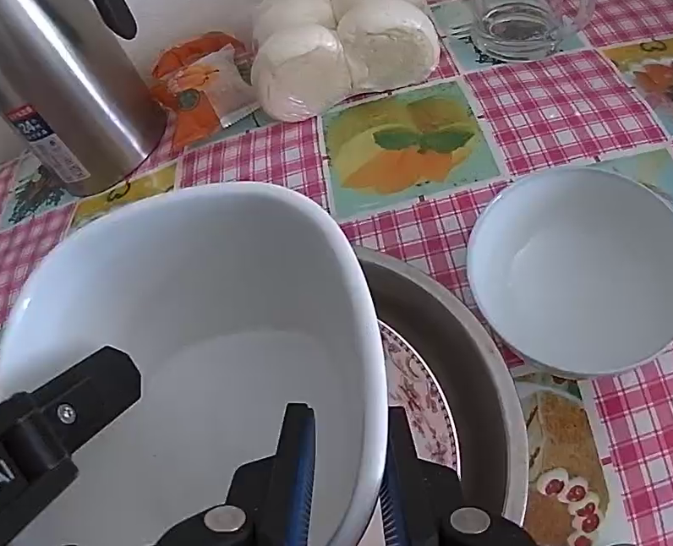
- Now determine: pixel (x=72, y=171) or pixel (x=386, y=466), which is farther from the camera?
= pixel (x=72, y=171)
- Compare the depth of pixel (x=78, y=264) and pixel (x=90, y=147); which is closer to the camera?
= pixel (x=78, y=264)
- Roughly how far is pixel (x=90, y=147) from pixel (x=78, y=264) in the actual scene, in millimetres? Digits only.
= 324
